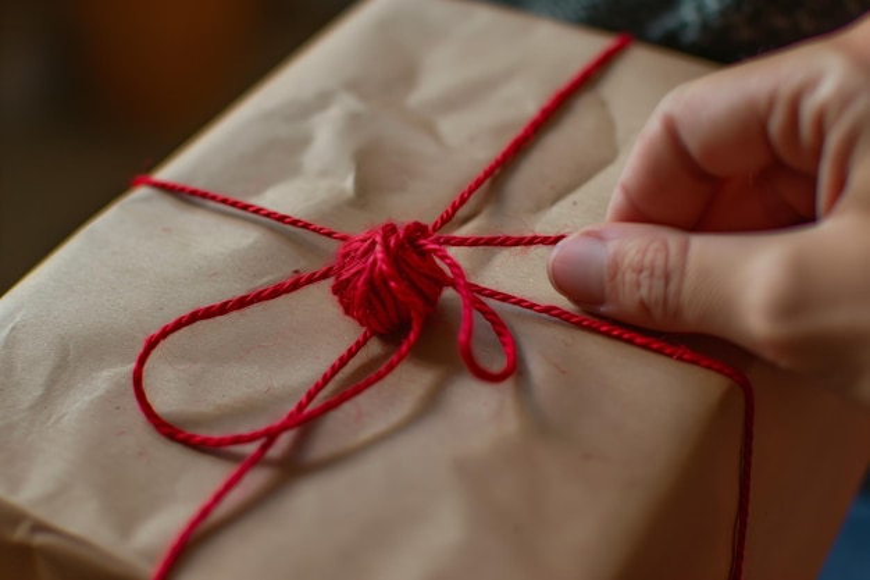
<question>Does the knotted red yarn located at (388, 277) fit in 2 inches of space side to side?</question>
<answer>Yes.</answer>
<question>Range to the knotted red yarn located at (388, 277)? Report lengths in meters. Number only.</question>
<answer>0.418</answer>
